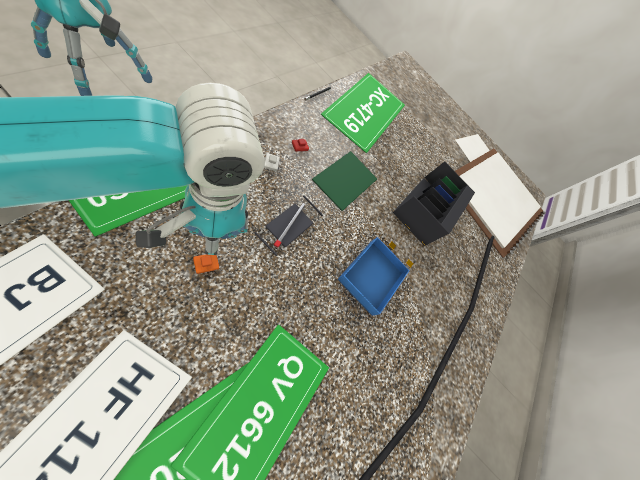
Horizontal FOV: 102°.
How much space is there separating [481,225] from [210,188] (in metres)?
1.109

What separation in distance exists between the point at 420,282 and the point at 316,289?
0.362m

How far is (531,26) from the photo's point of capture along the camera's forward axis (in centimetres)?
207.1

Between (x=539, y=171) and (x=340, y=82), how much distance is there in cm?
258.9

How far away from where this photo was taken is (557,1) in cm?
192.2

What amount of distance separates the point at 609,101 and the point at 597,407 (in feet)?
7.315

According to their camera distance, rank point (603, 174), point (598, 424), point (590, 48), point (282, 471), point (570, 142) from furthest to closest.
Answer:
point (570, 142)
point (590, 48)
point (603, 174)
point (598, 424)
point (282, 471)

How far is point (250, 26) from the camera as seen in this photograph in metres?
2.171

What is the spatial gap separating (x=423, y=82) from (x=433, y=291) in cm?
111.7

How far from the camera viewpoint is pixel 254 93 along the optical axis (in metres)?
1.905

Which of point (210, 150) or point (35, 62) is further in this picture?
point (35, 62)

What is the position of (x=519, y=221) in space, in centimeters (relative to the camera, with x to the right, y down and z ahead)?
(88.7, -8.2, 116.1)

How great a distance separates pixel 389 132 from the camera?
107.3cm

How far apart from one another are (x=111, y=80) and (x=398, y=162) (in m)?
1.711

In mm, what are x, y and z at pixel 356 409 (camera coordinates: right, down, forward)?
(86, 398, 613)

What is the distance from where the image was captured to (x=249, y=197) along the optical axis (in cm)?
71.5

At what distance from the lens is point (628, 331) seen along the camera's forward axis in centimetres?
175.2

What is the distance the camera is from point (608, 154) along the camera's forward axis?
7.289 ft

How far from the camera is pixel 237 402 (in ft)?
1.717

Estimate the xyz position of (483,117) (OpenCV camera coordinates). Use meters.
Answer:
(1.642, -1.230, 2.620)

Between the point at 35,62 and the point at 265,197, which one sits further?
the point at 35,62

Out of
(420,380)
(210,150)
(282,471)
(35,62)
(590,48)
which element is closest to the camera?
(210,150)

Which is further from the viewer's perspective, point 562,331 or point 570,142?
point 570,142
